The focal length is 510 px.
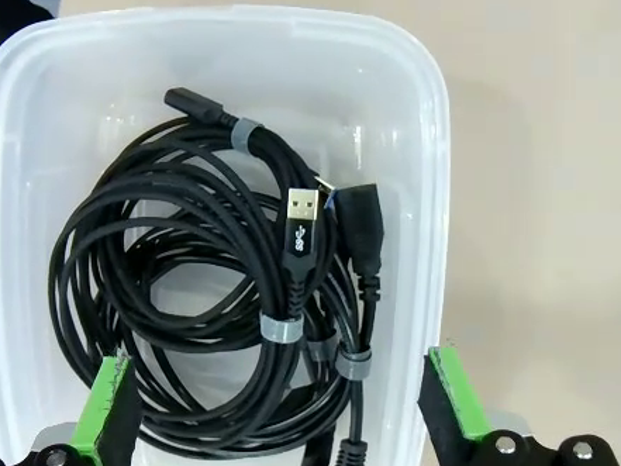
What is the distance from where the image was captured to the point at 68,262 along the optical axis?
0.253 m

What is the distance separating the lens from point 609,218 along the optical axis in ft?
1.027

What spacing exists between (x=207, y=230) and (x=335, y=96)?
4.03 inches

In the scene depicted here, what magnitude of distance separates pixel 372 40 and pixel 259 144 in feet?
0.300

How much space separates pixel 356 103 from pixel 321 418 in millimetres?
179

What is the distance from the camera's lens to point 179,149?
10.54 inches

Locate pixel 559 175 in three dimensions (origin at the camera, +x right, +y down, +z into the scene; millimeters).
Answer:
(166, -37, 310)

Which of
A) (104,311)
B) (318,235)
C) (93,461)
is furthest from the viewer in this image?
(104,311)

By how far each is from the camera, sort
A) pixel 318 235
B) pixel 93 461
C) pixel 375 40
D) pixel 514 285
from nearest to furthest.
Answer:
1. pixel 93 461
2. pixel 375 40
3. pixel 318 235
4. pixel 514 285

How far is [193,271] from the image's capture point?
12.19 inches

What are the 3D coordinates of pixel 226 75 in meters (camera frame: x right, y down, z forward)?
(-0.042, -0.080, 0.249)

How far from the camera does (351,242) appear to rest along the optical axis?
25.7cm

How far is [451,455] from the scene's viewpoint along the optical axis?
0.108 meters

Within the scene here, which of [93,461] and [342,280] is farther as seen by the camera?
[342,280]

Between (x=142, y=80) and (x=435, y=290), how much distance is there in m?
0.185

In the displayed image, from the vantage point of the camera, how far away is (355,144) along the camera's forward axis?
0.301 m

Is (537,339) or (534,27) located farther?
(537,339)

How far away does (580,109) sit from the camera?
30.4cm

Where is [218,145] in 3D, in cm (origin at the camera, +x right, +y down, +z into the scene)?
(-4.9, -4.7, 26.9)

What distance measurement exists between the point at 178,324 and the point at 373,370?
0.106 meters

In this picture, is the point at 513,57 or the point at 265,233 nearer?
the point at 265,233

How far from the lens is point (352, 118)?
0.296m

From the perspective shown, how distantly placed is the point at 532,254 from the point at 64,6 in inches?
14.15
